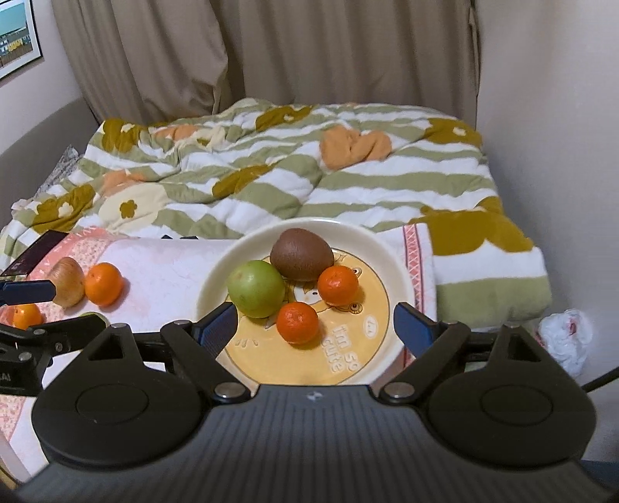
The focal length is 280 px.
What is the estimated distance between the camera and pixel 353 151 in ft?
2.629

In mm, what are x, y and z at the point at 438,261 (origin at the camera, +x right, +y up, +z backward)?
(195, -36, -417)

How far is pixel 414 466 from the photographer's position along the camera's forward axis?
3.5cm

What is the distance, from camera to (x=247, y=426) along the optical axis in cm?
4.5

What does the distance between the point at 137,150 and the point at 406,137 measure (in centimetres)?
100.1

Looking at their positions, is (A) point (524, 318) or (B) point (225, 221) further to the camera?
(B) point (225, 221)

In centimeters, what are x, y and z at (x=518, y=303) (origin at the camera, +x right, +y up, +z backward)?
(30.9, -9.8, -34.5)

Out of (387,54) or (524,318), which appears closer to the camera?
(524,318)

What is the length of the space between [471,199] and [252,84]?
1139mm

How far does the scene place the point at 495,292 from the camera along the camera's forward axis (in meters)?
0.360

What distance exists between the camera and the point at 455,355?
0.236ft

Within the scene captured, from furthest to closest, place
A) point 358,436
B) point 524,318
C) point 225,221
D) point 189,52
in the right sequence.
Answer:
point 189,52
point 225,221
point 524,318
point 358,436

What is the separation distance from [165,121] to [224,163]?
79.9 centimetres

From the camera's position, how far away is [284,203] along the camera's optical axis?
2.212ft

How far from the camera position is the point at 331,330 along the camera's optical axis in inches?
9.81

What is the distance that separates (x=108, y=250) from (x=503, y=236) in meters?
0.638

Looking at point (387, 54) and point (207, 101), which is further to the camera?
point (207, 101)

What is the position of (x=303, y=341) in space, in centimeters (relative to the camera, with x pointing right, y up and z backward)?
(-0.8, -8.6, -23.1)

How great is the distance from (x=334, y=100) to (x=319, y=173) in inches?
27.86

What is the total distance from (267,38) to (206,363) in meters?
1.389

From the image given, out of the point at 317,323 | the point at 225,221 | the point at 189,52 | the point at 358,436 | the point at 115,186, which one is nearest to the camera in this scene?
the point at 358,436

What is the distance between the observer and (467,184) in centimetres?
63.8

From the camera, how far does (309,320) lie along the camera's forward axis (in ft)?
0.752
